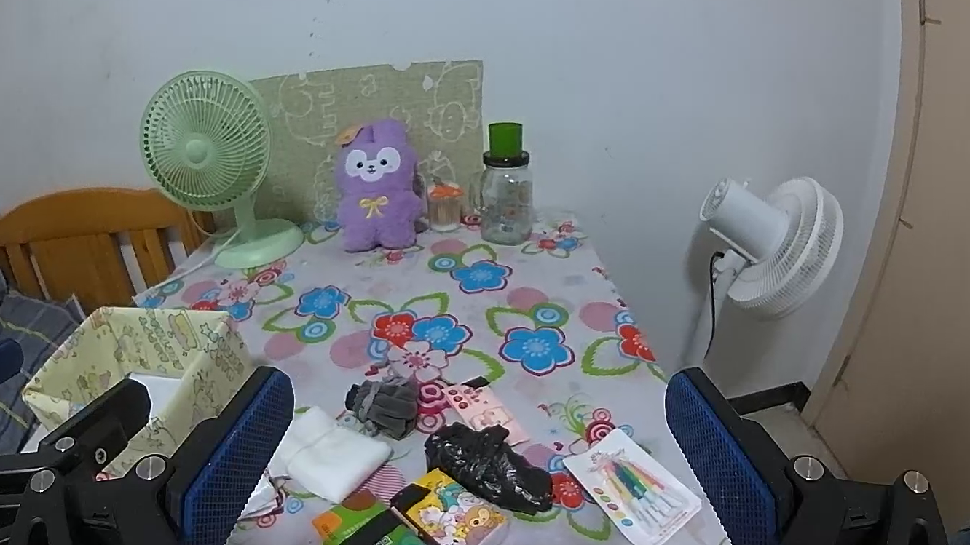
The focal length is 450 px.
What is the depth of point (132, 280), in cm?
84.4
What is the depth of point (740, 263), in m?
0.730
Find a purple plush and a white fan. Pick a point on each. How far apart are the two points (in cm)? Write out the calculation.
Purple plush: pixel (379, 209), depth: about 68.3 cm
White fan: pixel (783, 241), depth: about 65.9 cm
Gap in the image plane: about 69.2 cm
Depth gap = 68.3 - 65.9 = 2.4 cm
Distance = sqrt(gap in the image plane^2 + depth gap^2) = sqrt(69.2^2 + 2.4^2) = 69.2 cm
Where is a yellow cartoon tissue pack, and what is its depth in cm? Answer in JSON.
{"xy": [459, 524], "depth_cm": 26.2}
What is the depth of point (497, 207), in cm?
69.0
